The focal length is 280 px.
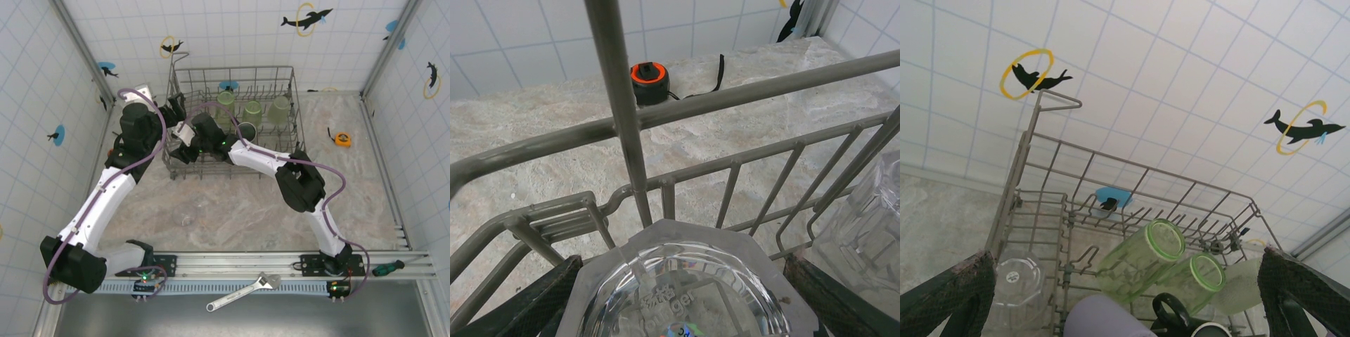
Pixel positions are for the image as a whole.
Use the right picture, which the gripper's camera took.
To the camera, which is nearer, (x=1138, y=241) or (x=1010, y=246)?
(x=1138, y=241)

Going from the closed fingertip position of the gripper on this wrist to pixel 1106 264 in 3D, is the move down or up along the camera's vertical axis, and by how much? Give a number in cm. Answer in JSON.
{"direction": "down", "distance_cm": 11.3}

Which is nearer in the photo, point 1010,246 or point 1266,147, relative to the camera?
point 1010,246

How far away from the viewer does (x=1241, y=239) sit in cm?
78.4

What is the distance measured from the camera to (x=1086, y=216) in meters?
0.576

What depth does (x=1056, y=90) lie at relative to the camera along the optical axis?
0.460m

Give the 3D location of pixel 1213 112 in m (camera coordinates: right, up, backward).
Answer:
(0.169, 0.108, -0.517)

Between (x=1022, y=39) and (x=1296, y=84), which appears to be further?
(x=1296, y=84)

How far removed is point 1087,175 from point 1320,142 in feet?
1.659

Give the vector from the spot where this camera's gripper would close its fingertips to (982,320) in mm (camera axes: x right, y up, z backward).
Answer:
(-47, -15, 8)

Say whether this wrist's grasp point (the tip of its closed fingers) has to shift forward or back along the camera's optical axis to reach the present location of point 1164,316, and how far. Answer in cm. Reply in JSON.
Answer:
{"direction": "forward", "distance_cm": 27.8}

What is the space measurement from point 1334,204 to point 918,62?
963mm

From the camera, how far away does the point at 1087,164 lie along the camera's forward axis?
0.557 metres

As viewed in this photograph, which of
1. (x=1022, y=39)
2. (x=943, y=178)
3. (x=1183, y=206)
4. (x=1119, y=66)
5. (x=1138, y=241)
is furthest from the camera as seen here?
(x=1183, y=206)

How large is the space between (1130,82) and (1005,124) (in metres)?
0.233

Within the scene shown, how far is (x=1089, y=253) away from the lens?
0.520 metres

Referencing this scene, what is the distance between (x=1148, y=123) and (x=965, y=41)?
318mm

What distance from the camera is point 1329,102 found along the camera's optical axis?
526 mm

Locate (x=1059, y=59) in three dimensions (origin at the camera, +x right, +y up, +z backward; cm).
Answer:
(-10.0, 17.3, -42.8)

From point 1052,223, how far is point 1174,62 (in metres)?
0.365

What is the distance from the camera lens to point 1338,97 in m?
0.521

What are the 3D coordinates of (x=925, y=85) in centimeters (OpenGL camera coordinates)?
(-31.5, 13.3, -43.1)

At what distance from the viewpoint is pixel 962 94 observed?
1.464ft

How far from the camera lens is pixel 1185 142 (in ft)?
1.819

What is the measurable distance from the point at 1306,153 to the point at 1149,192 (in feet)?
1.179

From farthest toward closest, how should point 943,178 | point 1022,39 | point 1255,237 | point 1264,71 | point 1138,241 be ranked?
point 1255,237 > point 943,178 > point 1264,71 > point 1022,39 > point 1138,241

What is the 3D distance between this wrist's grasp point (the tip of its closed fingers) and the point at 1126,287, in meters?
0.338
